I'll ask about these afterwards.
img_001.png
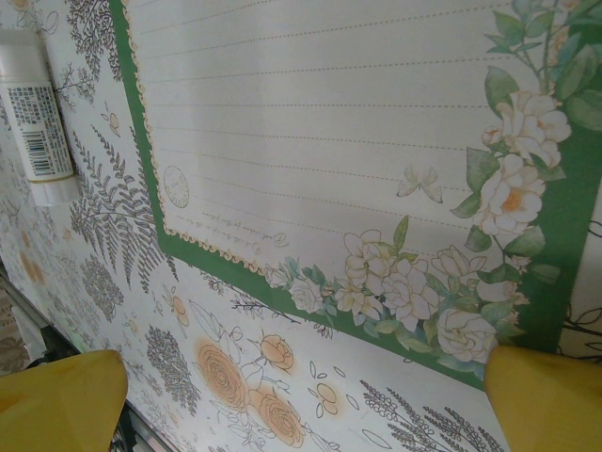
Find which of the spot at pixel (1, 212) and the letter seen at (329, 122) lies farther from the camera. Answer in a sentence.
Comparing the spot at pixel (1, 212) with the letter seen at (329, 122), the object at greater depth is the spot at pixel (1, 212).
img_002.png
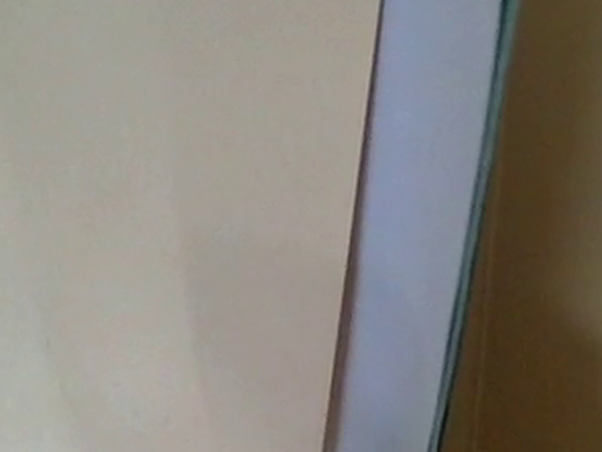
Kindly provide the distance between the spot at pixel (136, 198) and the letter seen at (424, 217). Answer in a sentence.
The spot at pixel (136, 198) and the letter seen at (424, 217) sit about 3.7 cm from each other.
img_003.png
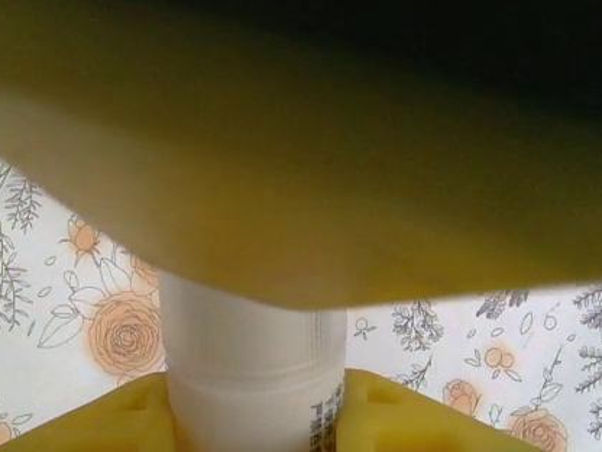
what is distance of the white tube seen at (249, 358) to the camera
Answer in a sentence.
Measured from the camera, the white tube seen at (249, 358) is 7.0 cm away.
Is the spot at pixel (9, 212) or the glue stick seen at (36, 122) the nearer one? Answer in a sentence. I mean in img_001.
Of the spot at pixel (9, 212) and the glue stick seen at (36, 122), the one in front from the camera's view is the glue stick seen at (36, 122).
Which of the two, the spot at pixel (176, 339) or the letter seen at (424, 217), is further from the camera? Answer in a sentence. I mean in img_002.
Depth comparison of the spot at pixel (176, 339) and the letter seen at (424, 217): the farther is the spot at pixel (176, 339).
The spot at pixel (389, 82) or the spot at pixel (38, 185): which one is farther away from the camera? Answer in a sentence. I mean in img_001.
Between the spot at pixel (38, 185) and the spot at pixel (389, 82), the one that lies farther from the camera is the spot at pixel (38, 185).
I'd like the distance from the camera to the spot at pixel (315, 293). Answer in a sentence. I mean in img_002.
The distance from the camera to the spot at pixel (315, 293) comes out to 9.3 cm.
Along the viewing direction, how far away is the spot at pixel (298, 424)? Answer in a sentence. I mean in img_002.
The spot at pixel (298, 424) lies at roughly 10.0 cm from the camera.
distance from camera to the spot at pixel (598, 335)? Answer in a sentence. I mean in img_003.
The camera is separated from the spot at pixel (598, 335) by 28.6 cm.
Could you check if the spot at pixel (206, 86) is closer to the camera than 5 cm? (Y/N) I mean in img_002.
N
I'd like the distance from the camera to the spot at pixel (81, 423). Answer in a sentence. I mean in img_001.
The camera sees the spot at pixel (81, 423) at a depth of 7.6 cm.
